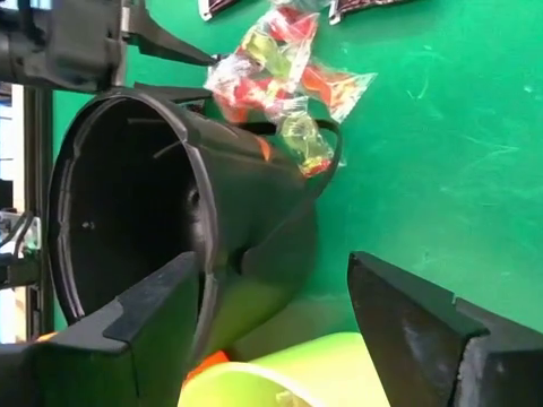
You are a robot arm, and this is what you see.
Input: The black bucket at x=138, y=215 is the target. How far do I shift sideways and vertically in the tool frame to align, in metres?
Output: You'd move 0.101 m to the left and 0.063 m down.
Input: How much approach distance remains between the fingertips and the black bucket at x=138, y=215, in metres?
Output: The black bucket at x=138, y=215 is 0.195 m ahead.
